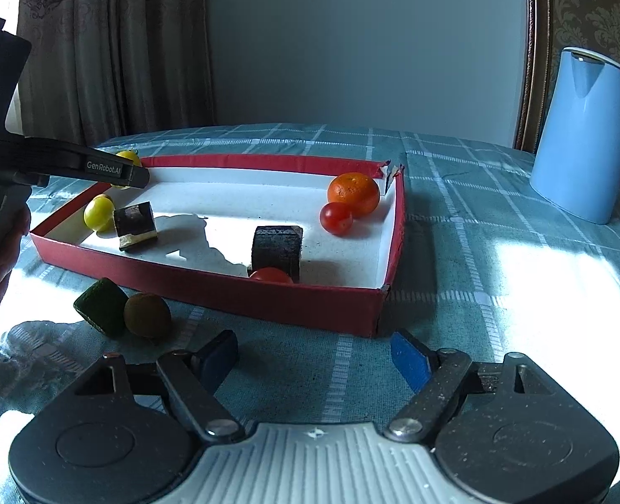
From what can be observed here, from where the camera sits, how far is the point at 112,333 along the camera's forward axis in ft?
0.51

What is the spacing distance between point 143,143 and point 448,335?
0.59 meters

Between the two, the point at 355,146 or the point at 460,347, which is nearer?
the point at 460,347

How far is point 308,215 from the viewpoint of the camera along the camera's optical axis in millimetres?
275

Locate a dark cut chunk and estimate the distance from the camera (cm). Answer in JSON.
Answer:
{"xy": [135, 225], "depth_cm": 22.1}

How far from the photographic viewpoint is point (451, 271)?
20.7 centimetres

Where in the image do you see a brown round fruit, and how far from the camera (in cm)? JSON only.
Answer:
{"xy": [146, 315], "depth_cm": 15.4}

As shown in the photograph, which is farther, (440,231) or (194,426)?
(440,231)

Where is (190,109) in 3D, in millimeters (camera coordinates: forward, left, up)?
(1175, 513, 611)

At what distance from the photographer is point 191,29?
101.1 centimetres

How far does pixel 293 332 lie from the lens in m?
0.17

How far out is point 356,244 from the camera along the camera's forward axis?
0.24m

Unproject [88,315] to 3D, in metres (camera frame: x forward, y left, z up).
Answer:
(0.145, 0.128, -0.036)

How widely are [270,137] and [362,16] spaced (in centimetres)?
72.0

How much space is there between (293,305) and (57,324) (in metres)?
0.17

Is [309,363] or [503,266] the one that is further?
[503,266]

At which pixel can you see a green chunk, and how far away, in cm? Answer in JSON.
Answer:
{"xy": [101, 305], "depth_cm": 15.2}

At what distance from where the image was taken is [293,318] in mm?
168

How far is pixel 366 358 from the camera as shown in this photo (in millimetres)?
153

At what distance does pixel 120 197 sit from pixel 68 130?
75.4cm
